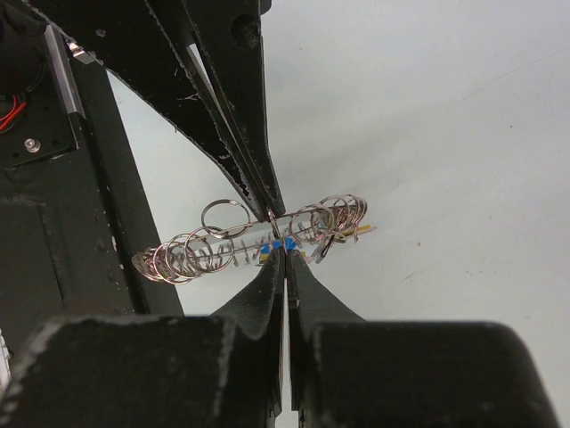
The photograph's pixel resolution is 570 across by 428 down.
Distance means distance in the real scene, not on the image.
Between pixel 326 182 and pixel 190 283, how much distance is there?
0.17 m

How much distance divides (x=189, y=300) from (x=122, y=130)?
0.20 meters

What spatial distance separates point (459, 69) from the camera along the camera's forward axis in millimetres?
415

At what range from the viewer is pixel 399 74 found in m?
0.41

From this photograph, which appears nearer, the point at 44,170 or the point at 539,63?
the point at 44,170

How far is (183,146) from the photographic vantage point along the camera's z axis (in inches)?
14.72

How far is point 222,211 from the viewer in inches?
14.23

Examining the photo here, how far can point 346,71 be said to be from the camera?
0.40m

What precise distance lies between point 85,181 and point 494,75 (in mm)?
482

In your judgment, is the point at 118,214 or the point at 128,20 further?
the point at 118,214

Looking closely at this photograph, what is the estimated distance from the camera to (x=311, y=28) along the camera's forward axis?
0.41 m

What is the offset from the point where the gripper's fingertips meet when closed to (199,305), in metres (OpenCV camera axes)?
(-0.087, 0.070, 0.192)

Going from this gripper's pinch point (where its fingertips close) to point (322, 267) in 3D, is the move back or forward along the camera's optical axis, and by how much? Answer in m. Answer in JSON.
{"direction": "forward", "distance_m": 0.206}

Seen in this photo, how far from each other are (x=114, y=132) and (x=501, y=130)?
440 mm

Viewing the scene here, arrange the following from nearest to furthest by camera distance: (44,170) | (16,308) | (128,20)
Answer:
(128,20), (16,308), (44,170)

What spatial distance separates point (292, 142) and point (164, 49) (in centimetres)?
29.2

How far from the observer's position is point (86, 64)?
1.278ft

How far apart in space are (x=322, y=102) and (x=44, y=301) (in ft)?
1.15

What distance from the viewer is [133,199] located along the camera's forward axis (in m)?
0.36

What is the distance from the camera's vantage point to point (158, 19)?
8.9 centimetres

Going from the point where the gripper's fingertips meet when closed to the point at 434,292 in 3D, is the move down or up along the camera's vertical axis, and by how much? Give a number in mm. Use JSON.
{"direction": "down", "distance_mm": 61}

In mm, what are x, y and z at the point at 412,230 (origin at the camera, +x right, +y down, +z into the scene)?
(132, 14, 370)

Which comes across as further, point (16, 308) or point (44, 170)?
point (44, 170)

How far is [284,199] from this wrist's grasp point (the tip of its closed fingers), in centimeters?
22.1

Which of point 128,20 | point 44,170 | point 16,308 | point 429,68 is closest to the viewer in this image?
point 128,20

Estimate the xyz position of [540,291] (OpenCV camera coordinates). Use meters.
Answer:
(0.267, 0.079, 0.366)

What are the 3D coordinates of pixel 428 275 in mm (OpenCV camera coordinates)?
(146, 60, 361)
